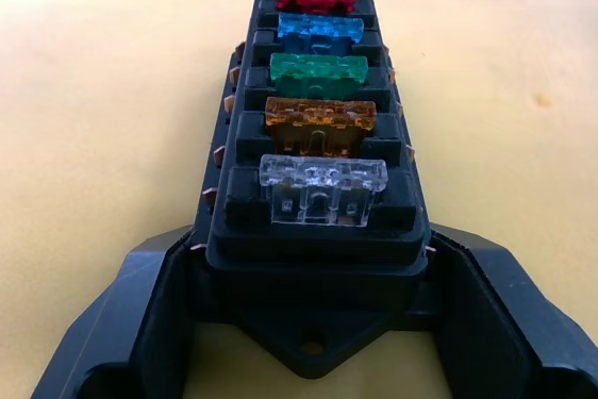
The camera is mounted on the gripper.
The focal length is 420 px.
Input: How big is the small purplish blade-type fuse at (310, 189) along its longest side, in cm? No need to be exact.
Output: 2 cm
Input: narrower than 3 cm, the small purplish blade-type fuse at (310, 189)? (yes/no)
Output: yes
